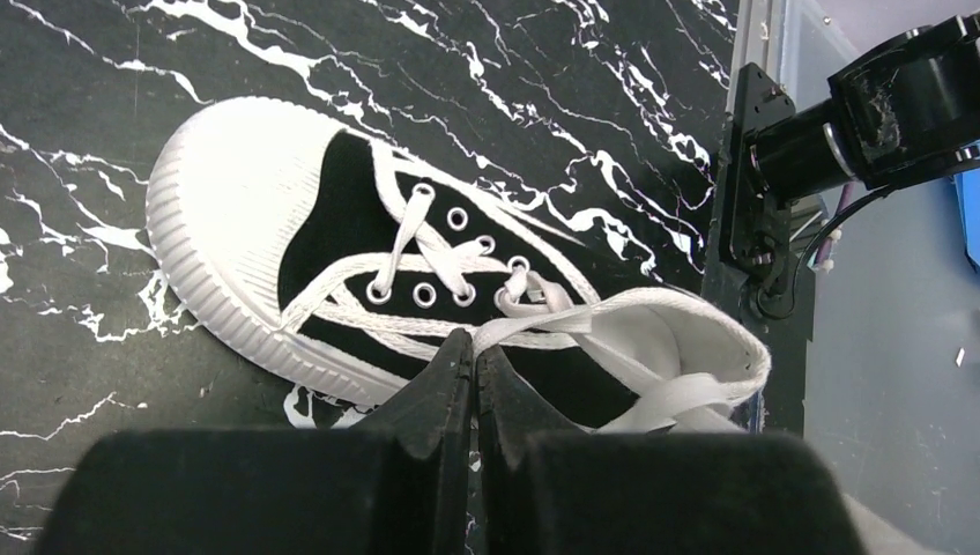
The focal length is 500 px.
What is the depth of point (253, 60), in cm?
21.0
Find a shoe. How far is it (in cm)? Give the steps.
Pixel: (335, 253)
Endpoints: (154, 169), (660, 423)
Size in pixels = sqrt((660 - 154)^2 + (423 - 169)^2) = 566 px
True size: about 19.2 cm
Distance from the camera = focal length * true size / size in pixels = 500 * 19.2 / 566 = 17.0 cm
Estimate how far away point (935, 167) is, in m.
0.29
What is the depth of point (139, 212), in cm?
17.7
